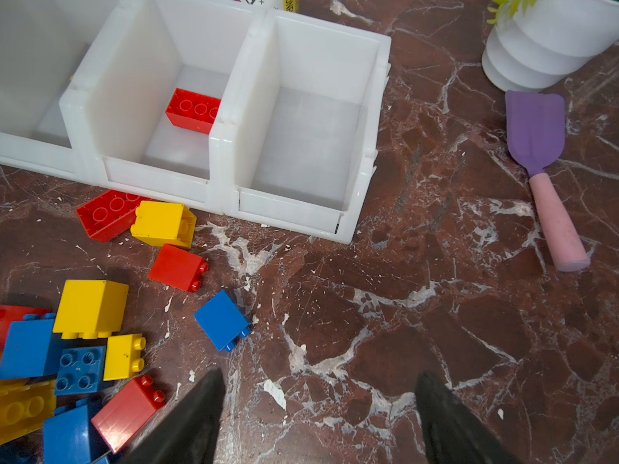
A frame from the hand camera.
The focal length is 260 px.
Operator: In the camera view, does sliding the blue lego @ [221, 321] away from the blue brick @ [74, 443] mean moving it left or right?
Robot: right
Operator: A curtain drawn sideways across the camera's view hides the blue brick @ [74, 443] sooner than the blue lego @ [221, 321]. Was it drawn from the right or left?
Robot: left
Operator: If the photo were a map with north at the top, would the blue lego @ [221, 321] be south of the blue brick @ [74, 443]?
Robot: no
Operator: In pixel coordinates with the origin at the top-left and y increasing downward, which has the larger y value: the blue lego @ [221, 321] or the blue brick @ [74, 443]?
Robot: the blue brick
